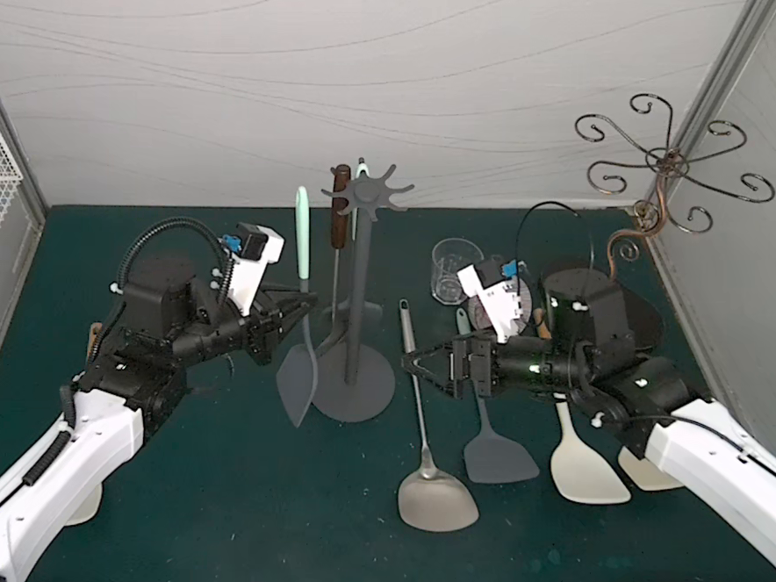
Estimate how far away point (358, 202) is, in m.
0.691
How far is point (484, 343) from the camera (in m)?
0.661
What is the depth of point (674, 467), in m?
0.534
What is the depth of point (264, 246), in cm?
67.0
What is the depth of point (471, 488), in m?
0.875
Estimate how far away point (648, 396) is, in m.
0.556
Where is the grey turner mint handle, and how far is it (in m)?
(491, 458), 0.899 m
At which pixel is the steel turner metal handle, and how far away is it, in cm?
(426, 492), 88.5 cm
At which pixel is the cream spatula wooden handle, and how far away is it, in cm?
(581, 473), 88.3 cm
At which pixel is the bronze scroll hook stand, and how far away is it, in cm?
(674, 165), 85.3 cm
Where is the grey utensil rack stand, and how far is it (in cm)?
(339, 371), 99.4 cm
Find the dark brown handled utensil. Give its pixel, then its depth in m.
(340, 172), 0.708 m
